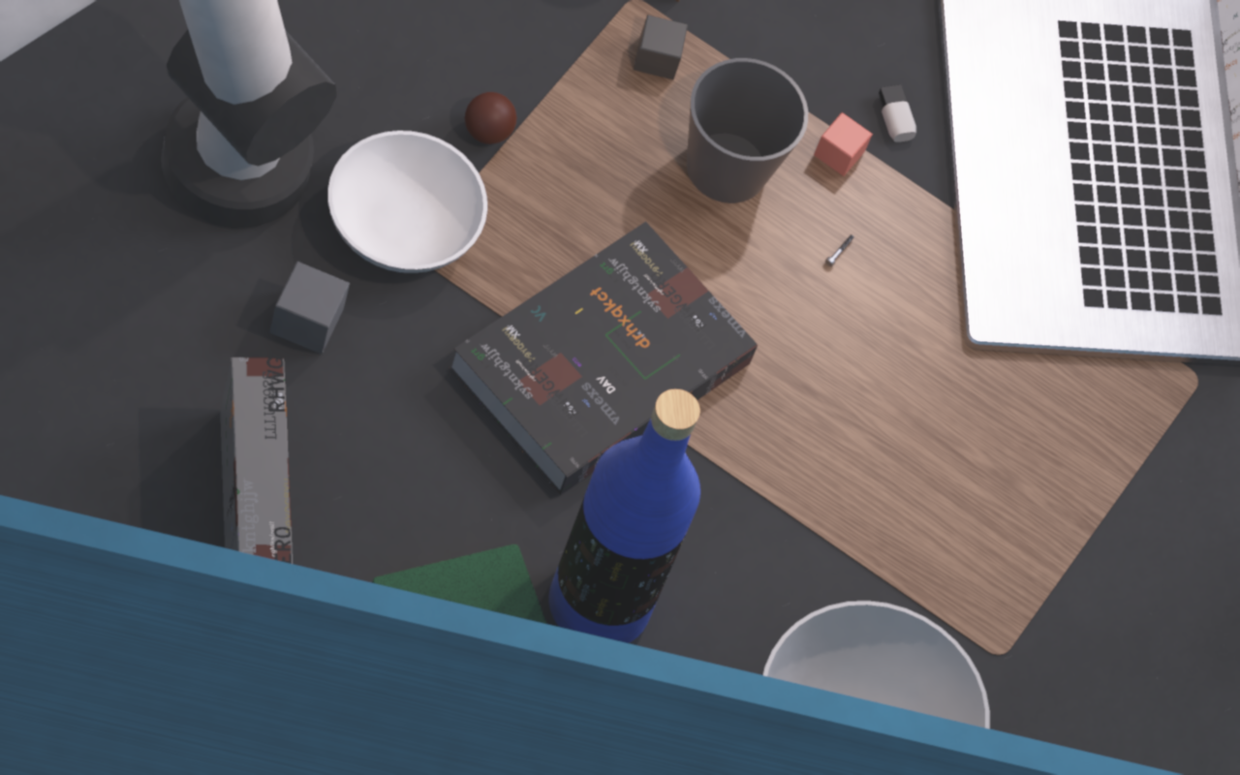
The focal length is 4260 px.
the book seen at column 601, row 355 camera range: 10.4ft
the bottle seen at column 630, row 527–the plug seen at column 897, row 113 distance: 1.8ft
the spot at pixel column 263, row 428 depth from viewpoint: 10.0ft
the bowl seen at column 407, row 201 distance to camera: 10.6ft
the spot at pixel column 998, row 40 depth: 11.1ft
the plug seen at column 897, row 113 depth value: 11.0ft
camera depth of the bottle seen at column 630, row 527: 9.6ft
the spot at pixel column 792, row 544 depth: 10.4ft
